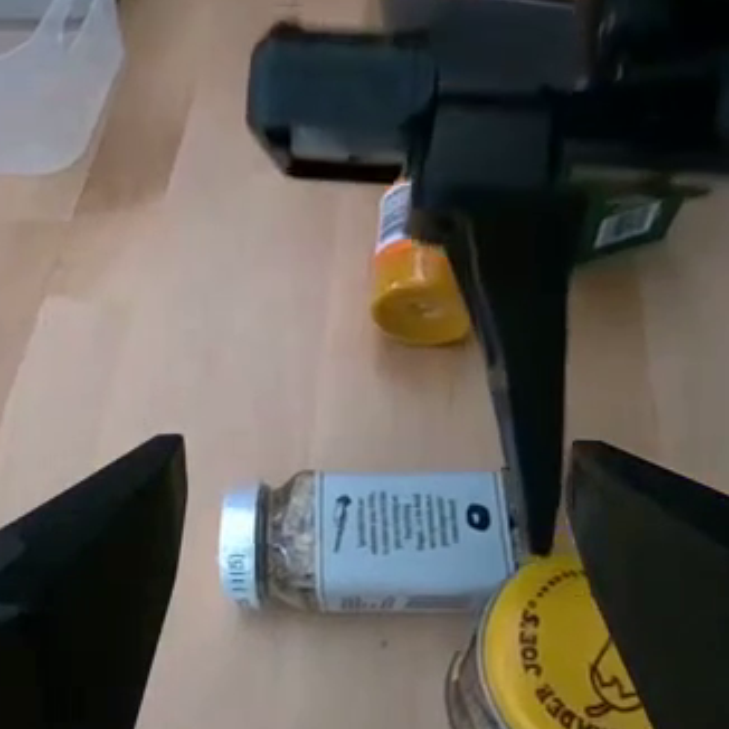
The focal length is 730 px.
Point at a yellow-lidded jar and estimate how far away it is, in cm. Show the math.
Location: (417, 305)
Opposite edges: (380, 208), (432, 346)
Size in pixels = √((432 − 380)² + (346 − 208)²) = 147 px
Physical size ≈ 6.5 cm
Depth = focal length × physical size ÷ size in pixels = 730 × 6.5 ÷ 147 = 32.3 cm
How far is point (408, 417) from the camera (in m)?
0.31
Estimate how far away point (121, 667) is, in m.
0.08
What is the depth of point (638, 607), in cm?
8.6
